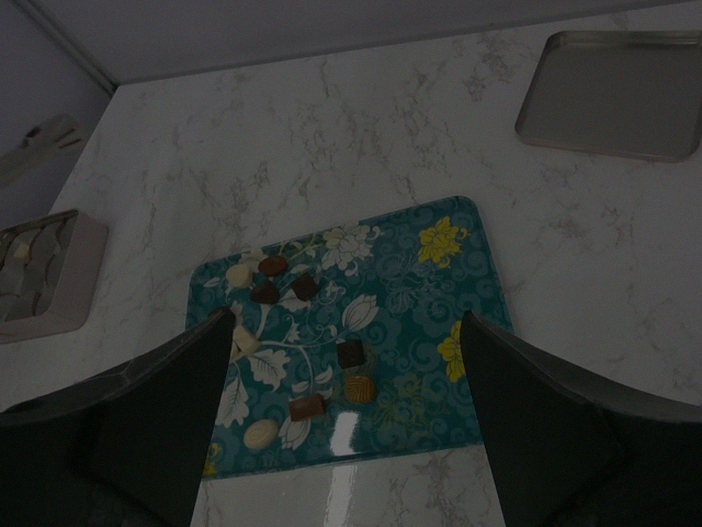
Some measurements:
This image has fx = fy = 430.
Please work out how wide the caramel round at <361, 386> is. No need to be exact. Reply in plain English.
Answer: To grasp the caramel round at <361, 386>, the gripper must open about 30 mm.
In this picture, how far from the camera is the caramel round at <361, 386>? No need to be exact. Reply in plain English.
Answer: Relative to the camera, the caramel round at <361, 386> sits at a depth of 426 mm.
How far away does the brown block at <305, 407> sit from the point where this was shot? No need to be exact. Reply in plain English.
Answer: The brown block at <305, 407> appears at a camera distance of 437 mm.
